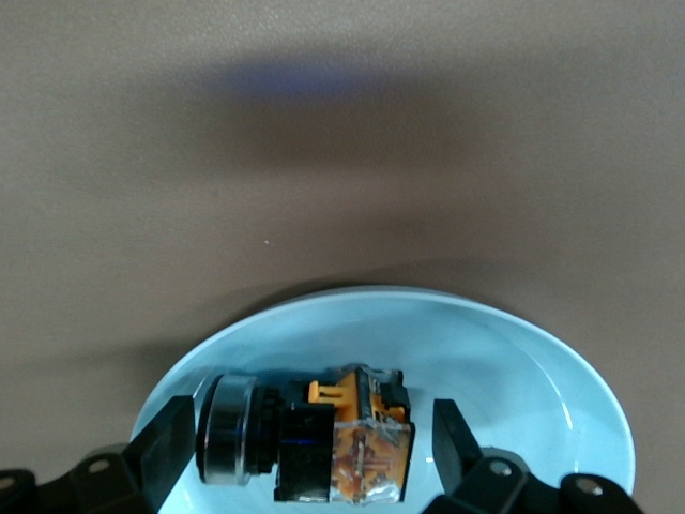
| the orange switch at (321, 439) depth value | 128 mm |
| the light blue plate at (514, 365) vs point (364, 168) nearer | point (364, 168) |
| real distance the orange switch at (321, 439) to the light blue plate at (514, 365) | 73 mm |
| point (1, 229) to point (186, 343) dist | 69 mm |
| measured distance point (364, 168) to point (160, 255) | 72 mm |
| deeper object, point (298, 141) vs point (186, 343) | point (186, 343) |
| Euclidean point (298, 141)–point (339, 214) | 25 mm |
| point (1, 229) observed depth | 132 mm |
